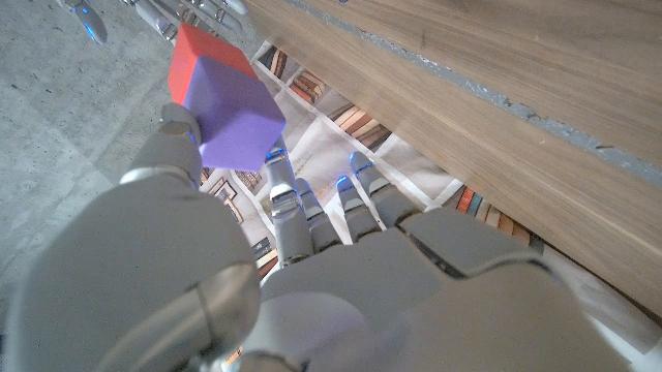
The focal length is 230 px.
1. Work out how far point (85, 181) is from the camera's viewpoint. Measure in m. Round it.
0.80 metres or so.
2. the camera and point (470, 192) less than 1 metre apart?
yes
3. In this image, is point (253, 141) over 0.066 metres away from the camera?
yes
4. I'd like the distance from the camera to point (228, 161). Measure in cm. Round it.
It's roughly 13 centimetres from the lens.
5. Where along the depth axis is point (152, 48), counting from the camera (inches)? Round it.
Point (152, 48) sits about 27 inches away.
